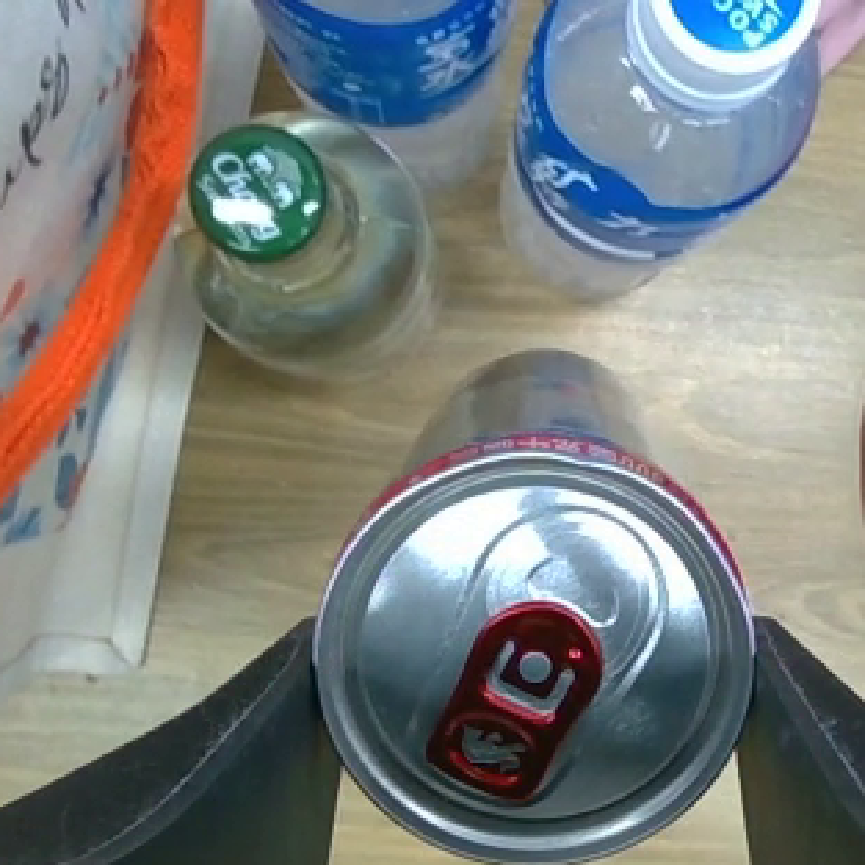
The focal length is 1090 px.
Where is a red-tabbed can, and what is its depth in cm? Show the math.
Position in the image: (537, 637)
Endpoints: (410, 464), (653, 833)
Apparent size = √((653 - 410)² + (833 - 464)²) = 442 px
Physical size ≈ 5.3 cm
Depth = focal length × physical size / apparent size = 1090 × 5.3 / 442 = 13.1 cm
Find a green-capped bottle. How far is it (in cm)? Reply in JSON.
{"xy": [305, 222], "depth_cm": 21.6}
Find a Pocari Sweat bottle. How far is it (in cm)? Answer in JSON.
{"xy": [672, 75], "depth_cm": 19.3}
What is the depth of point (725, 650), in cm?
12.9
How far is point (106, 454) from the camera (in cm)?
36.4
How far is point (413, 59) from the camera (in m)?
0.236
